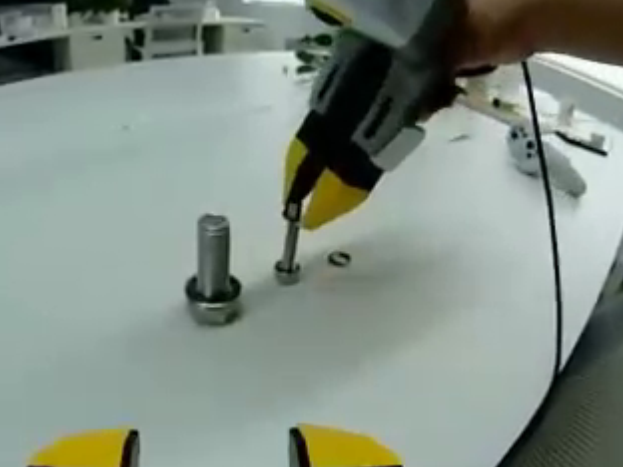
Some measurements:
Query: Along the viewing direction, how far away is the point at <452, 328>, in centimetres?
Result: approx. 28.8 cm
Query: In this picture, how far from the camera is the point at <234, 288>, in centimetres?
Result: approx. 26.4 cm
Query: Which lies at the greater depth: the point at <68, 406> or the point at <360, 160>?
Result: the point at <360, 160>
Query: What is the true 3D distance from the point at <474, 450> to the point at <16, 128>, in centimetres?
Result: approx. 70.6 cm
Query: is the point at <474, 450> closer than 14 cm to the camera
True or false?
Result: false
